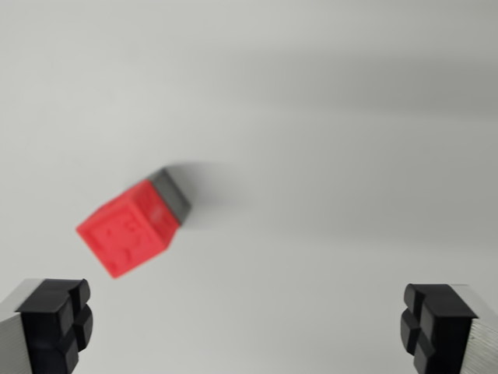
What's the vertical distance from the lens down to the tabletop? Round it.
It's 40 cm up.
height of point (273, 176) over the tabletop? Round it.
Its height is 0 cm.
